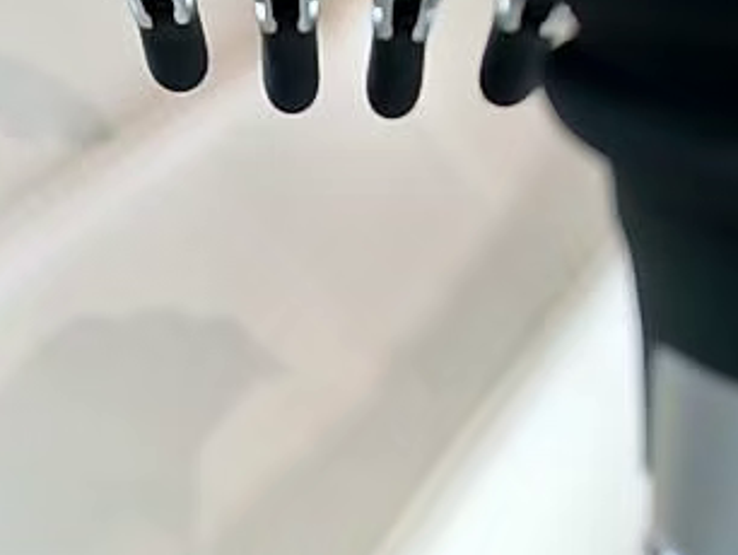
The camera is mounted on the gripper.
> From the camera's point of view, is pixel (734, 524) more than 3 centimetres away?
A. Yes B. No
A
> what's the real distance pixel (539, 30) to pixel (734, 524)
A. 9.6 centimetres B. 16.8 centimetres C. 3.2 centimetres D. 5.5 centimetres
A
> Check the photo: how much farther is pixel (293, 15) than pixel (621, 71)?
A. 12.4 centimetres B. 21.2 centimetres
A
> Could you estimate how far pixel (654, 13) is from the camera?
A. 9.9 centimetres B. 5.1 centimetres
B
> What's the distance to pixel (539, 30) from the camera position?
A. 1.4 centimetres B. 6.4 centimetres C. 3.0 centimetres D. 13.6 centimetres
D
